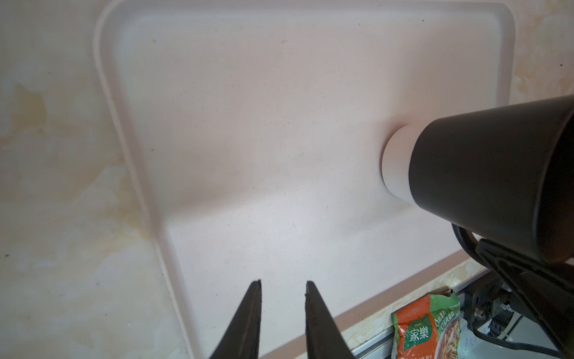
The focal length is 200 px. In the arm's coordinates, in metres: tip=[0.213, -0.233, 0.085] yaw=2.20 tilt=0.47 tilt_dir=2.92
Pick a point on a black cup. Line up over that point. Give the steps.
Black cup: pixel (484, 161)
Spot straight below the gripper: (252, 230)
Offset right in the picture ≈ 0.113 m
Offset up in the picture ≈ 0.055 m
Picture right, in the arm's axes = (cos(yaw), sin(yaw)) = (cos(2.20), sin(2.20)) = (-0.589, 0.808)
Picture up, in the arm's axes = (-sin(yaw), cos(yaw)) = (-0.808, -0.589)
Move = offset right × picture right + offset up × picture up = 0.113 × (-0.589, 0.808) + 0.055 × (-0.808, -0.589) = (-0.111, 0.059) m
Goal = tip + move = (0.213, -0.233) + (-0.111, 0.059) = (0.102, -0.174) m
Length of the move = √((-0.111)² + 0.059²) = 0.126 m
Already lined up (within 0.02 m)? 0.126 ≥ 0.02, so no
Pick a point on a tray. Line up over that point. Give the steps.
Tray: pixel (216, 94)
Spot straight below the gripper: (252, 230)
Offset right in the picture ≈ -0.021 m
Offset up in the picture ≈ 0.095 m
Picture right, in the arm's axes = (cos(yaw), sin(yaw)) = (cos(2.20), sin(2.20)) = (-0.589, 0.808)
Picture up, in the arm's axes = (-sin(yaw), cos(yaw)) = (-0.808, -0.589)
Move = offset right × picture right + offset up × picture up = -0.021 × (-0.589, 0.808) + 0.095 × (-0.808, -0.589) = (-0.064, -0.073) m
Goal = tip + move = (0.213, -0.233) + (-0.064, -0.073) = (0.149, -0.306) m
Length of the move = √((-0.064)² + (-0.073)²) = 0.097 m
Already lined up (within 0.02 m)? 0.097 ≥ 0.02, so no
